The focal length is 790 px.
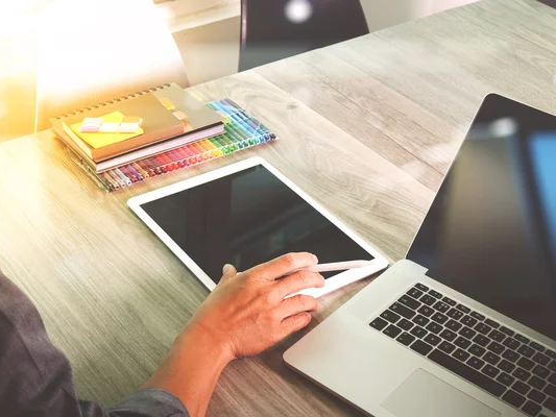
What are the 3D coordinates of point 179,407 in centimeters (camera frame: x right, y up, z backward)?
(-12, -24, -94)

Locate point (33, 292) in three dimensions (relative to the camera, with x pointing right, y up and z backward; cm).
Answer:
(-36, -12, -116)

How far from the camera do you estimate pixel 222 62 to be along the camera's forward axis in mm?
2946

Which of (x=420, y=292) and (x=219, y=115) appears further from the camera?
(x=219, y=115)

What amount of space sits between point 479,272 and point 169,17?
187 centimetres

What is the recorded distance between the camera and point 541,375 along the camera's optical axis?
3.25 ft

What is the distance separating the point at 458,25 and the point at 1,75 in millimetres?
1383

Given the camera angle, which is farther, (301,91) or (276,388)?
(301,91)

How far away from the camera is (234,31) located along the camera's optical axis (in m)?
2.89

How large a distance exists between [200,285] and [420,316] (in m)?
0.33

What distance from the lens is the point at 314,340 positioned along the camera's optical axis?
107 cm

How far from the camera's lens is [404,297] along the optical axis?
1125 millimetres

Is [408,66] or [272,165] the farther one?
[408,66]

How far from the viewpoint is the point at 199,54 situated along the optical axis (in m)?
2.85

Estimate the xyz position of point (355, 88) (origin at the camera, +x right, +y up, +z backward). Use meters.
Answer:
(0.16, 0.25, -1.68)

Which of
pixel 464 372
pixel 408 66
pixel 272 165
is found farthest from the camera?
pixel 408 66

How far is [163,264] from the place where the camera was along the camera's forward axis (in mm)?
1220

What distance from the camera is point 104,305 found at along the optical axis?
1.15 metres

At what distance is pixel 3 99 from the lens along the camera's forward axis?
8.17 ft

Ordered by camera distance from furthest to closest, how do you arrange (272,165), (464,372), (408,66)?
(408,66), (272,165), (464,372)

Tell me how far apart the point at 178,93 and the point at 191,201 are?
326mm

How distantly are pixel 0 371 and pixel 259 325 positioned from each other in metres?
0.36

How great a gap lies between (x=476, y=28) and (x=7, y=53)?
1.40 m
